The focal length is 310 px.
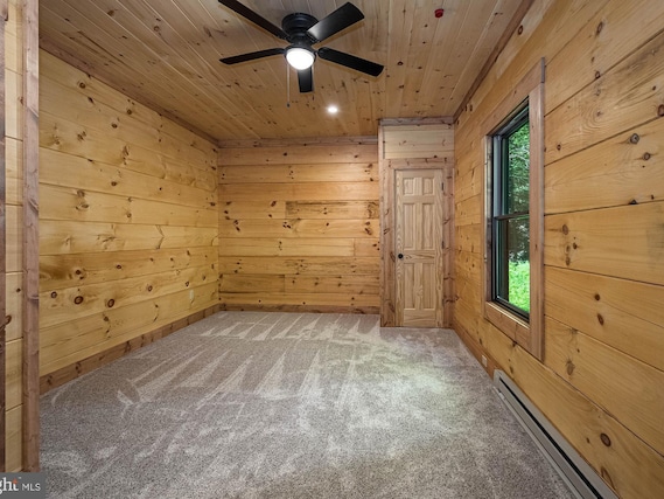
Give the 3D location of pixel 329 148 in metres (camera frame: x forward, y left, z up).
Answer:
(4.66, 0.03, 1.49)

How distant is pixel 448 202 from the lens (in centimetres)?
379

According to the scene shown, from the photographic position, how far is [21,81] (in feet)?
3.88

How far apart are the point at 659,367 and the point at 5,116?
2379 mm

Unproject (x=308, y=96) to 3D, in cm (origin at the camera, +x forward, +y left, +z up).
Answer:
(332, 24, 162)

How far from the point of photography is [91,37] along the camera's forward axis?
234cm

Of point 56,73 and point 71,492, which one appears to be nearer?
point 71,492

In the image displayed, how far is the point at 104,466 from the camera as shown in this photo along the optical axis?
1.57 metres

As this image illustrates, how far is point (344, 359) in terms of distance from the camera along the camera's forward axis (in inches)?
114

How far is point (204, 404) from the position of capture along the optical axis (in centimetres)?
212

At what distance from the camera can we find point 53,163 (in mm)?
2442

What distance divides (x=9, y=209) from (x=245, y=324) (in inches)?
124

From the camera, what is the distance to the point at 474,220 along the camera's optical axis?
2984 mm

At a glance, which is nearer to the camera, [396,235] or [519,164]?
[519,164]

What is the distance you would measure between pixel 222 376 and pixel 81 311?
1306 millimetres

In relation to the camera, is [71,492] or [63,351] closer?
[71,492]

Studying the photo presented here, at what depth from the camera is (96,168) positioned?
2804 millimetres

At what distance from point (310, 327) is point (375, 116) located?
2731mm

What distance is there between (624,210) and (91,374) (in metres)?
3.62

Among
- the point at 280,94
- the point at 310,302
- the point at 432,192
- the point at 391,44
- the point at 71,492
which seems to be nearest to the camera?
the point at 71,492

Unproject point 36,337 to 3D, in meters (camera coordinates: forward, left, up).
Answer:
(1.24, 1.14, -0.34)

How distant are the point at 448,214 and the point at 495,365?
6.36 ft

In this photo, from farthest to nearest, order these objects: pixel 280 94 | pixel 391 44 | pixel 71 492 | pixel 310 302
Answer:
pixel 310 302
pixel 280 94
pixel 391 44
pixel 71 492
